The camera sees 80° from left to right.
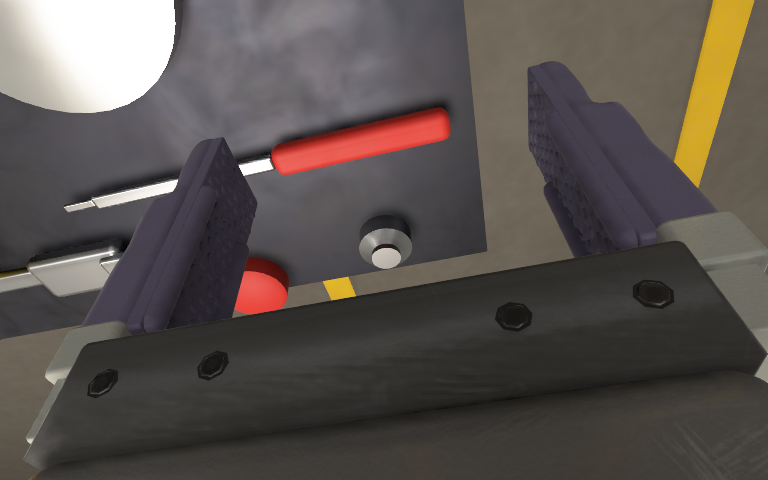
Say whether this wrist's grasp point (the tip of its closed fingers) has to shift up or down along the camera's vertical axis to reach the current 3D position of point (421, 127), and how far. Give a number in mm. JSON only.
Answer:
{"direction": "up", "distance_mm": 57}

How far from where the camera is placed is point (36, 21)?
296 mm

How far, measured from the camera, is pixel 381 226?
436 mm

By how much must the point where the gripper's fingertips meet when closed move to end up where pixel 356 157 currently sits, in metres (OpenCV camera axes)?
(-0.021, -0.036, 0.231)

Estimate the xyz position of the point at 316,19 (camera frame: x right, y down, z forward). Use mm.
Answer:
(-48, -156, 326)

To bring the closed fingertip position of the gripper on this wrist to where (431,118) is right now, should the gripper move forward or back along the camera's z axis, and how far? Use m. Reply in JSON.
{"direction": "forward", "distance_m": 0.212}

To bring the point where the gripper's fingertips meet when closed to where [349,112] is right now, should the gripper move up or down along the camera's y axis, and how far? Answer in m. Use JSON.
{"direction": "up", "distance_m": 0.071}

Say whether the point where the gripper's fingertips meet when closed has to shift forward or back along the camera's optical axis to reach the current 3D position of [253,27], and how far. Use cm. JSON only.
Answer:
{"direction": "forward", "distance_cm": 17.8}

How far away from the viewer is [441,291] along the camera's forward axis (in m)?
0.07

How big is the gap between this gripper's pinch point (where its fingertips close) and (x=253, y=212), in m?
0.05

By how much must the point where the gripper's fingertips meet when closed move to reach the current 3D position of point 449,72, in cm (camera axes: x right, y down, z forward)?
(5.2, -9.7, 20.5)

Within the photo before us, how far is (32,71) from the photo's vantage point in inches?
12.65

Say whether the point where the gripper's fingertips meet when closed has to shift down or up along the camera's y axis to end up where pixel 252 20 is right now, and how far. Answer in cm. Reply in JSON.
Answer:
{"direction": "up", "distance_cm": 12.2}

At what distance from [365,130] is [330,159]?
3.8 centimetres

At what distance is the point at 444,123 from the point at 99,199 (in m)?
0.31

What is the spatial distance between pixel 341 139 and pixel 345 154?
0.043ft

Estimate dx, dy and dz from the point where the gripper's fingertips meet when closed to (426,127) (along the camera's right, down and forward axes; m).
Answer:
(0.035, -0.057, 0.214)

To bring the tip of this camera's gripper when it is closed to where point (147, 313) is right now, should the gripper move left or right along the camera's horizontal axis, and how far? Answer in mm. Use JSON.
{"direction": "left", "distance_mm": 47}

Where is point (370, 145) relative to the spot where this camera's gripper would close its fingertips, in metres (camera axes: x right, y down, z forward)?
(-0.009, -0.044, 0.223)

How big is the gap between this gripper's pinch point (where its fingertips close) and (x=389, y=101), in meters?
0.23
